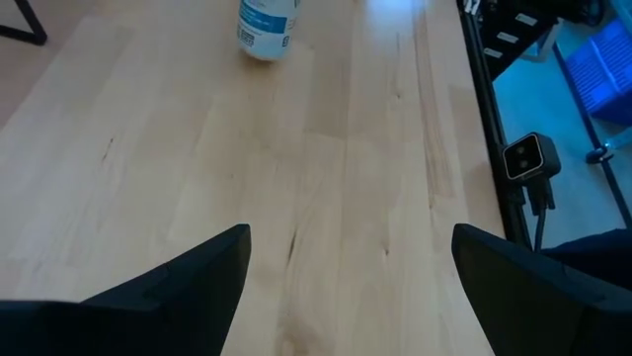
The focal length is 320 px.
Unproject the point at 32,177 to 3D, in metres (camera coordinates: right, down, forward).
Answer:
(-0.215, -0.003, 0.237)

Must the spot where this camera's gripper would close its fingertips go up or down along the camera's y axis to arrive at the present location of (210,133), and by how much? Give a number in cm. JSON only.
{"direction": "up", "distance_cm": 6.3}

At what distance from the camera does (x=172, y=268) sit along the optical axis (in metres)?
0.072

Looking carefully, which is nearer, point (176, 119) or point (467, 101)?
point (176, 119)

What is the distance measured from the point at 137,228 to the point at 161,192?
0.111 ft

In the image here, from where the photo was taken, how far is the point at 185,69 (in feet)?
1.049

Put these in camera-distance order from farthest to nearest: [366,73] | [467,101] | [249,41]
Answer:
[467,101], [366,73], [249,41]

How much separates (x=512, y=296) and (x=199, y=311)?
0.074m

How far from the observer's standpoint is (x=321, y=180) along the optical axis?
0.307 meters

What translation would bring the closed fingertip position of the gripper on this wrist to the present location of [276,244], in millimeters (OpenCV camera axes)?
(-45, 34, 158)

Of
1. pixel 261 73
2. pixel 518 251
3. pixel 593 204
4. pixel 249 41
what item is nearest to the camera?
pixel 518 251

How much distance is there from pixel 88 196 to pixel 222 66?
0.584ft

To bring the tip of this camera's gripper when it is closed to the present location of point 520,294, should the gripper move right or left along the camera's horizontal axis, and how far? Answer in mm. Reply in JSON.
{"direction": "right", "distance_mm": 37}

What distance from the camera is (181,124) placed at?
29.2 cm

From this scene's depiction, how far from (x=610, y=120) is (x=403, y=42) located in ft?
7.739

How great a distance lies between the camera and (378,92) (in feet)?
1.264

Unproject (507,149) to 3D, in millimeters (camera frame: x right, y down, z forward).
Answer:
(223, -37, 376)

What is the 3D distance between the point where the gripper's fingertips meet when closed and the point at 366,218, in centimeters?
19.7

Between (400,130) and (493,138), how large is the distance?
133 mm

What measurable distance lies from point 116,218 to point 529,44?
0.813 meters

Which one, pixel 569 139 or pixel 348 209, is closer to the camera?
pixel 348 209

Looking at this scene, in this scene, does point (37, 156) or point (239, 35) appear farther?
point (239, 35)

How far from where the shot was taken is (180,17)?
35.0 centimetres

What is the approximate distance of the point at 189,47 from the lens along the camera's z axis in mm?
333

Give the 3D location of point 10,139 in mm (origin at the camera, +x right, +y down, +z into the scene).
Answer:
(-238, -32, 244)

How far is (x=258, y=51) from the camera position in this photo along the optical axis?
1.064 feet

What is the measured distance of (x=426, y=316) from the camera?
277 mm
